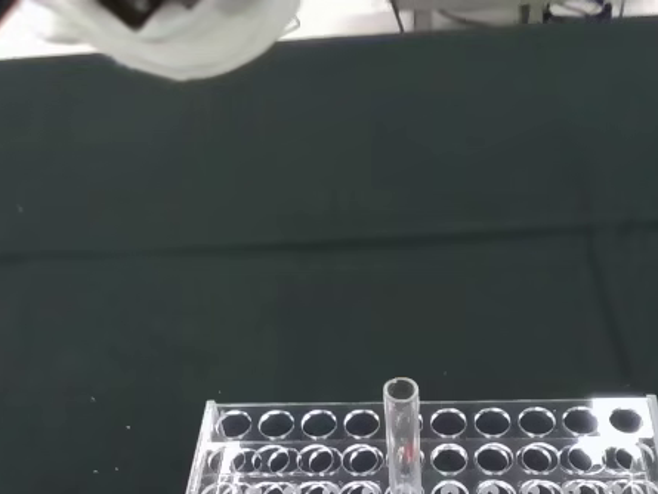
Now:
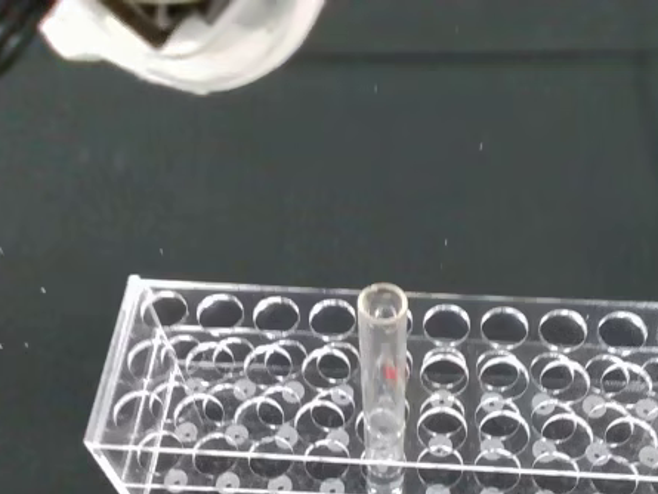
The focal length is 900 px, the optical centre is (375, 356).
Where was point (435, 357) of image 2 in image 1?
[441, 447]
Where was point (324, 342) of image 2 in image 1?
[356, 440]
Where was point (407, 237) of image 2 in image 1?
[414, 371]
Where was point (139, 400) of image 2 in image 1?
[215, 493]
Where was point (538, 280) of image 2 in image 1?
[521, 397]
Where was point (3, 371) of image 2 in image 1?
[99, 490]
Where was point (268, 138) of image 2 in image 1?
[300, 303]
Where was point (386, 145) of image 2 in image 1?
[394, 304]
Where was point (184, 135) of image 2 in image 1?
[234, 305]
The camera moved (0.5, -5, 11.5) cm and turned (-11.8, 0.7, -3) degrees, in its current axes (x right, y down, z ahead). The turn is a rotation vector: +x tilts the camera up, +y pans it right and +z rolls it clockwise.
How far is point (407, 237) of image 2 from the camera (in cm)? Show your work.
Same point in image 1: (414, 371)
Lens distortion: small
Corrected for the turn = (414, 371) rotated by (11.8, -0.7, 3) degrees = (408, 185)
Parallax in y = 185 - 237 = -52 px
Pixels from centre = 185 - 356 = -171 px
Depth = (focal length * move down - pixels from centre * move ahead) / parallax = (900 * (-5) - (-171) * 11.5) / (-52) = (-4500 - (-1966.5)) / (-52) = -2533.5 / (-52) = 48.7 cm
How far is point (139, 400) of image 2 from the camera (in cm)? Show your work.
Same point in image 1: (215, 493)
Lens distortion: small
Corrected for the turn = (215, 493) rotated by (11.8, -0.7, 3) degrees = (203, 298)
Parallax in y = 298 - 400 = -102 px
Pixels from centre = 298 - 356 = -58 px
Depth = (focal length * move down - pixels from centre * move ahead) / parallax = (900 * (-5) - (-58) * 11.5) / (-102) = (-4500 - (-667)) / (-102) = -3833 / (-102) = 37.6 cm
